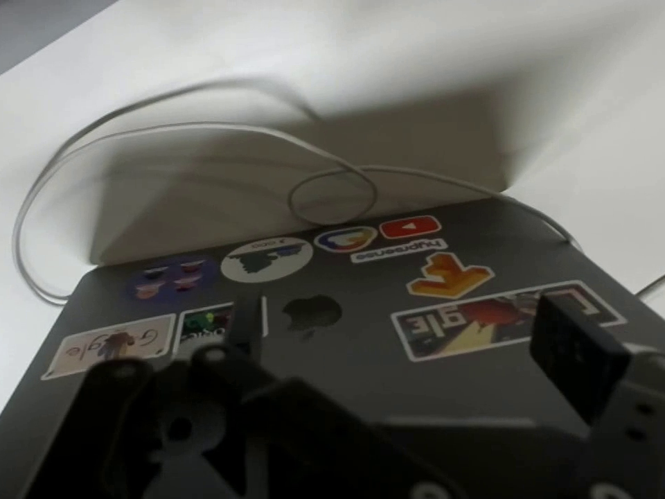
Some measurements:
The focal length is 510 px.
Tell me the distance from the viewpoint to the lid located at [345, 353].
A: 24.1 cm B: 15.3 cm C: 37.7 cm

A

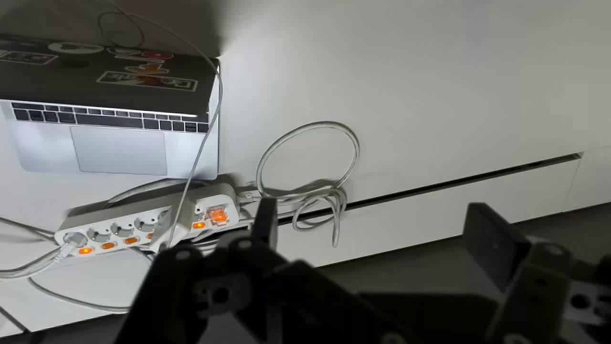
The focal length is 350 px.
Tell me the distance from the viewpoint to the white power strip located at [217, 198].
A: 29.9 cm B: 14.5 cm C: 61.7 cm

C

